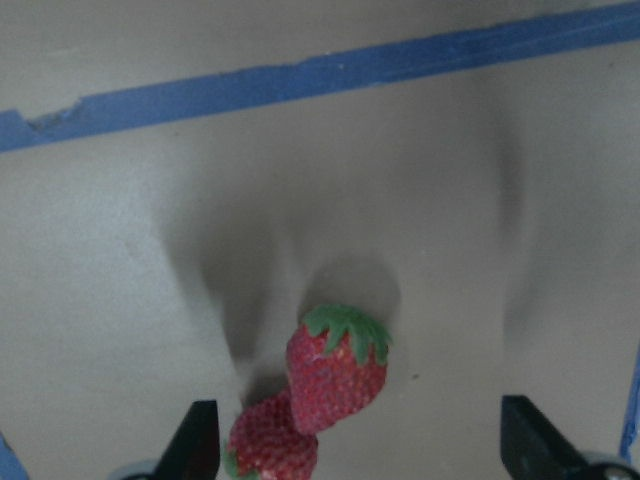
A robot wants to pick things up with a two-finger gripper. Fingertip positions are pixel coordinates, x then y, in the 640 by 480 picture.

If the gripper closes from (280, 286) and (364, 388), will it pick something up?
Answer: Yes

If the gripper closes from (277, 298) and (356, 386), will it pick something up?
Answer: Yes

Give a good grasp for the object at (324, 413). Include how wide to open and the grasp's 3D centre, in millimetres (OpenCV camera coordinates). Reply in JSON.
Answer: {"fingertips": [[240, 355], [427, 338]], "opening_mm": 62, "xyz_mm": [5, 34, 151]}

